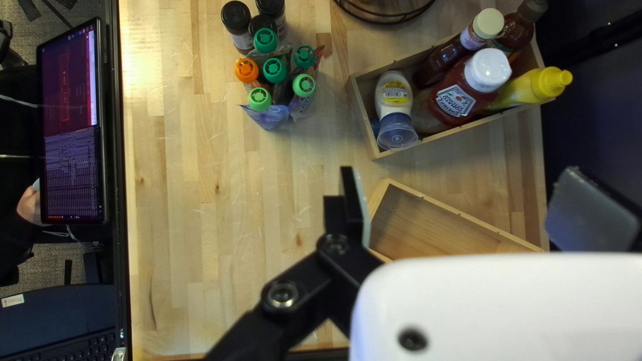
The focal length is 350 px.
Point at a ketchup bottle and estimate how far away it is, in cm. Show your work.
Position in the image: (462, 94)
Edges: (452, 67), (488, 104)
Size in the image = sqrt((488 - 452)^2 + (104 - 67)^2) = 52 px
Real size: about 7.2 cm
Distance from the camera = focal length * real size / size in the image = 350 * 7.2 / 52 = 48.5 cm
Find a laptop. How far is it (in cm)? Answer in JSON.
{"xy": [65, 321], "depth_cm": 80.7}
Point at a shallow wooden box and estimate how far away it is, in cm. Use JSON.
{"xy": [362, 80], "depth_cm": 60.7}
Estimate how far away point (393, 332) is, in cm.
6.6
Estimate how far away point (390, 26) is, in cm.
64.9
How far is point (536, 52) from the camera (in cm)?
52.9
